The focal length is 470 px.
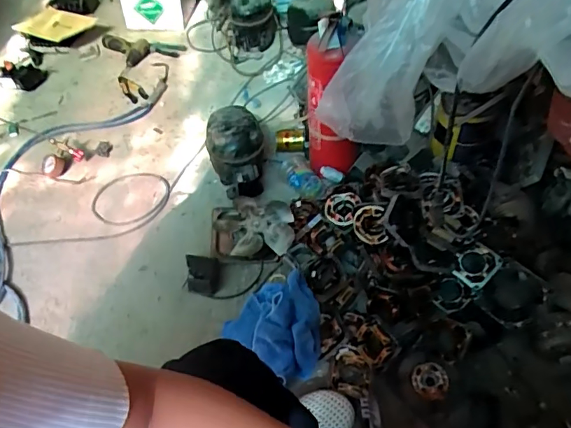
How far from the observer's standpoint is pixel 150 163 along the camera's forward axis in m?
1.333

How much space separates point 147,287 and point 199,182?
1.136ft

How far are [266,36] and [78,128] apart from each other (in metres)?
0.698

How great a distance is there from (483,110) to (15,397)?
1.127 meters

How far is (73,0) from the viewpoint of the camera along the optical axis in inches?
68.08

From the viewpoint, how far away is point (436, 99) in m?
1.267

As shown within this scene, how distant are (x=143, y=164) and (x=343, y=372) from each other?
0.793m

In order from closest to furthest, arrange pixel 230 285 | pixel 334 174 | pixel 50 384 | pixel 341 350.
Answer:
pixel 50 384 < pixel 341 350 < pixel 230 285 < pixel 334 174

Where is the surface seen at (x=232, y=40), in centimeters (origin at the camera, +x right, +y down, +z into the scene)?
(-17.7, -58.0, 157.4)

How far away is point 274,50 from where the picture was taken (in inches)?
67.08

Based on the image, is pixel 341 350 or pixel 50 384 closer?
pixel 50 384

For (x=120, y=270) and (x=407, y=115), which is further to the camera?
(x=120, y=270)

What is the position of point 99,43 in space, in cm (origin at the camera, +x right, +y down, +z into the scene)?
(-66.0, -60.6, 163.4)

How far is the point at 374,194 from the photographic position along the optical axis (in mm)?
1027

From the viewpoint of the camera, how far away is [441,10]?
1.942 feet

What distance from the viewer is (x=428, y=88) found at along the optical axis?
127.2 centimetres

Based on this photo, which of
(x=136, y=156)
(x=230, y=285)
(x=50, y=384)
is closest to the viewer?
(x=50, y=384)

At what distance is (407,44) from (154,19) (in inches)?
52.97

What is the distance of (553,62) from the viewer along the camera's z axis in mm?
441

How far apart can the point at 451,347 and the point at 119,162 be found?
0.973m

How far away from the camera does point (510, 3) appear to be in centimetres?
48.3

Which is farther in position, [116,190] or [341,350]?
[116,190]

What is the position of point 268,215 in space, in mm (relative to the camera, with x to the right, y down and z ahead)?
(-40, 2, 1092)
